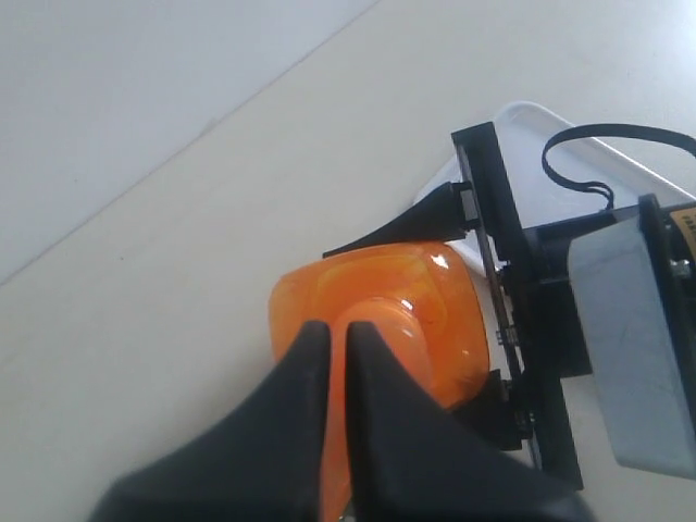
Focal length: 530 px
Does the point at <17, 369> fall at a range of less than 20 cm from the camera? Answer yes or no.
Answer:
no
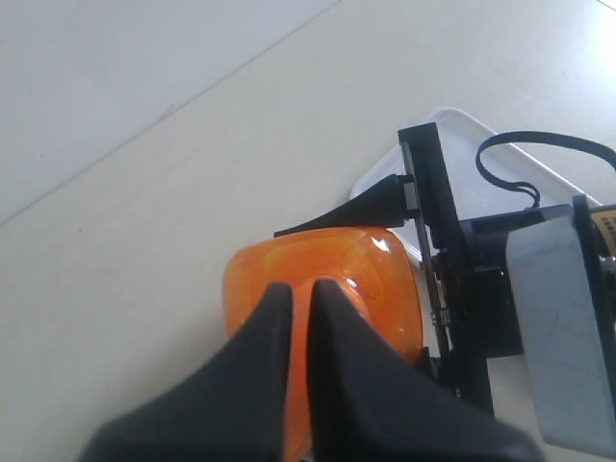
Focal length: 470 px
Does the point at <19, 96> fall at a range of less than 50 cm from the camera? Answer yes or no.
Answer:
yes
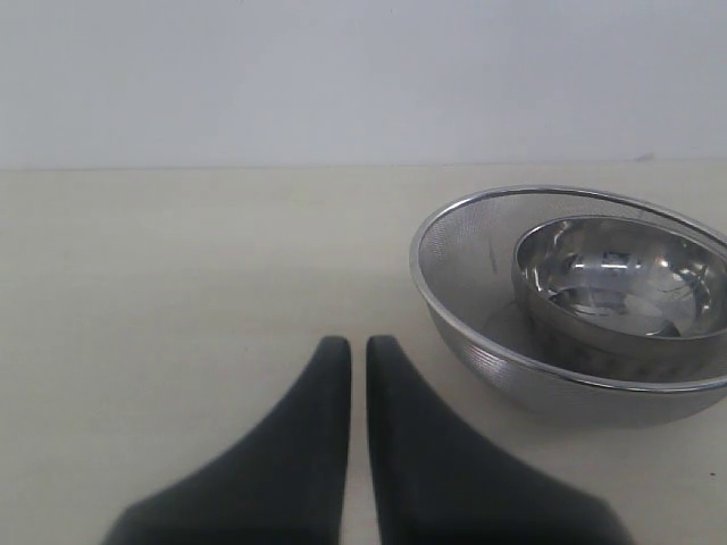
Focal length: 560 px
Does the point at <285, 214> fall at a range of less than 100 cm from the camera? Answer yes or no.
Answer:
yes
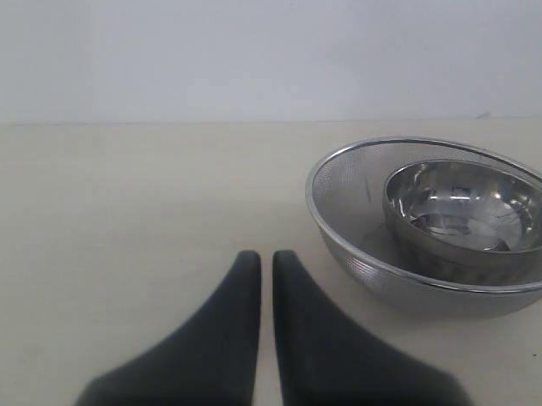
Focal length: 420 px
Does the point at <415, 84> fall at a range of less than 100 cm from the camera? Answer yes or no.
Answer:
yes
